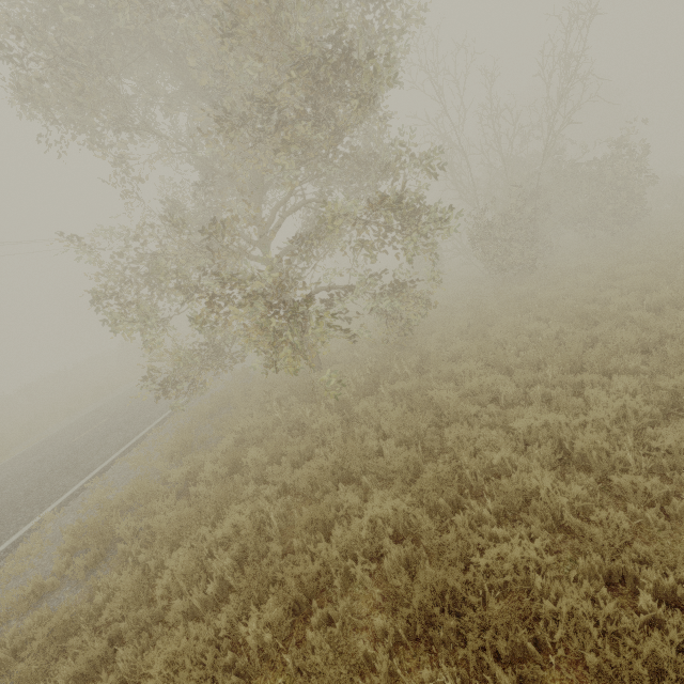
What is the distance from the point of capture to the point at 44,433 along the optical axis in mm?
17078

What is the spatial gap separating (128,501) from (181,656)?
165 inches

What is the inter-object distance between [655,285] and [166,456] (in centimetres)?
1446

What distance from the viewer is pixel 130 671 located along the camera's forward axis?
13.8 ft

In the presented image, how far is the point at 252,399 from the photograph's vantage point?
11.3m

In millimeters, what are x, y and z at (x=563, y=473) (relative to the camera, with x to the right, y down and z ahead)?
(3349, 1993, 5164)

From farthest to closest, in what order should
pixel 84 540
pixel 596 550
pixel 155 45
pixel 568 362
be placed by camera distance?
pixel 155 45 → pixel 568 362 → pixel 84 540 → pixel 596 550

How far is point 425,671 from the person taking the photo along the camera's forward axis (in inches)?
129

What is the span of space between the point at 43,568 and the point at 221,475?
3.58m

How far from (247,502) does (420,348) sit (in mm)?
6534

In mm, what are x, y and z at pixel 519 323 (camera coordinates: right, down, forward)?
(5585, -587, 10734)

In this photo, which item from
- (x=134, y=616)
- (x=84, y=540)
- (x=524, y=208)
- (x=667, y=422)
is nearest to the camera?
(x=134, y=616)

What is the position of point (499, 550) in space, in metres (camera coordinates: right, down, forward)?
(1.72, 2.28, 3.73)

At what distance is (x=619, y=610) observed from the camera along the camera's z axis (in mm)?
3162

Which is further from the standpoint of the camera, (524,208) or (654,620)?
(524,208)

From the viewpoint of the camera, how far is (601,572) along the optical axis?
11.9ft

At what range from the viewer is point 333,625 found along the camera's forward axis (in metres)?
4.12

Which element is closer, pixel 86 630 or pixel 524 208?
pixel 86 630

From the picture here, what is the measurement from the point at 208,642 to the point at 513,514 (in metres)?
4.24

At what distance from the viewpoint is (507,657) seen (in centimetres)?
327
